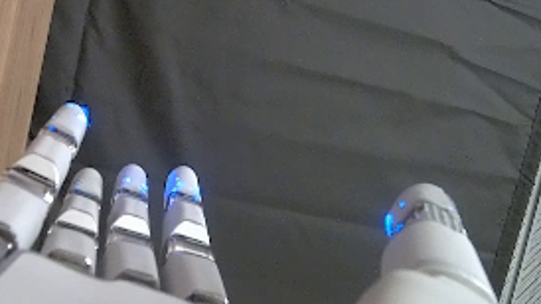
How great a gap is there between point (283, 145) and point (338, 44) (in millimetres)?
166

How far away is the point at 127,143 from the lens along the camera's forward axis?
62.1 cm

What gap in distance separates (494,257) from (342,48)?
434 millimetres

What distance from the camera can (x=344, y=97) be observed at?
731mm

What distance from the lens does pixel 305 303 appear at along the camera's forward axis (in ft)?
2.41

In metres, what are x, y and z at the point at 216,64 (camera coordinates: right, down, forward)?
(-0.085, -0.120, 0.657)

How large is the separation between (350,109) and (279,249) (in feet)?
0.76

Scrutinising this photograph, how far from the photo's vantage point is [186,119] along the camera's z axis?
64.7 cm

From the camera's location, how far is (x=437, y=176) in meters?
0.80

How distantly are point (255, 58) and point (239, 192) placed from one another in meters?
0.19

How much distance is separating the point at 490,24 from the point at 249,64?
0.41m

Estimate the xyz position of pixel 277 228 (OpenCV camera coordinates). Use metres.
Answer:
(0.006, 0.113, 0.708)

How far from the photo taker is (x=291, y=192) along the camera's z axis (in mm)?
711

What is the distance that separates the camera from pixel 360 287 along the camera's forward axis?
765 millimetres

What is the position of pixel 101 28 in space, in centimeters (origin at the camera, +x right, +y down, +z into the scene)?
(-24.3, -16.3, 60.1)

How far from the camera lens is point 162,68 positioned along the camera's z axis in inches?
24.87

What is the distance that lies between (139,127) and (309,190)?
0.929ft

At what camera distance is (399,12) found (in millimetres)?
752
